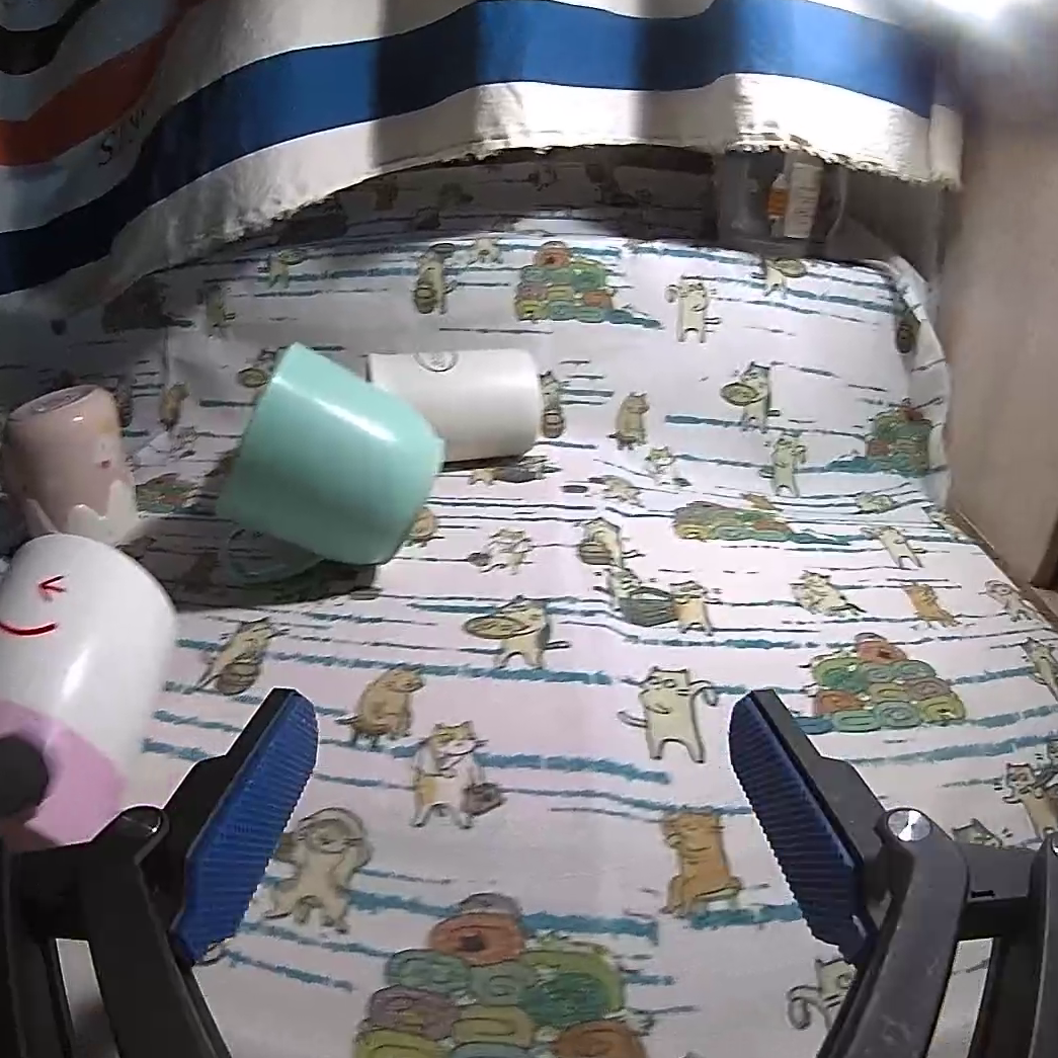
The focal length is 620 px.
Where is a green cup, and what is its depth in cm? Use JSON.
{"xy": [335, 464], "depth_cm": 25.2}
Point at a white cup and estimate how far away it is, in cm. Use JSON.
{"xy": [71, 651], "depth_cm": 15.1}
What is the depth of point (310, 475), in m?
0.248
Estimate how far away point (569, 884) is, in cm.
16.2
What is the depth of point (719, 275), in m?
0.422
